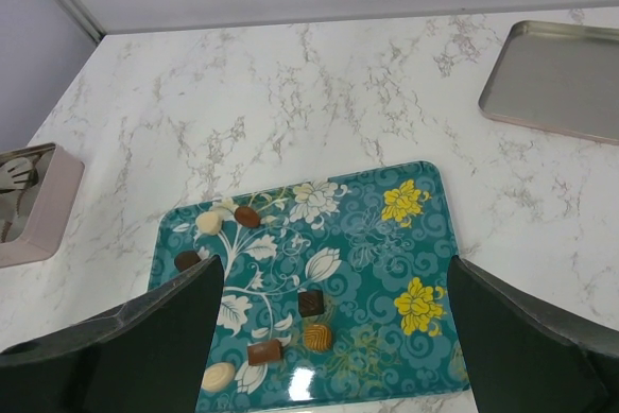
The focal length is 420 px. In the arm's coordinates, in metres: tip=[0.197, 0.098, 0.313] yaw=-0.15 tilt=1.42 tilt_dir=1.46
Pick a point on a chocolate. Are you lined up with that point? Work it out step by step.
Chocolate: pixel (310, 302)
Where the gripper would land if lowered vertically: (414, 389)
Gap right in the image: about -0.102 m
Gap up in the image: about 0.090 m
Image right, in the arm's axes = (cos(yaw), sin(yaw)) = (cos(-0.15), sin(-0.15)) = (0.989, -0.149)
Image up, in the arm's axes = (-sin(yaw), cos(yaw)) = (0.149, 0.989)
Move = gap right * image right + gap up * image up = -0.102 * (0.989, -0.149) + 0.090 * (0.149, 0.989) = (-0.087, 0.104) m
Target = tip + move = (0.197, 0.098) + (-0.087, 0.104) = (0.110, 0.202) m
Distance to move = sqrt((-0.087)^2 + 0.104^2) = 0.136 m
Lined up (within 0.02 m)? 0.136 >= 0.02, so no
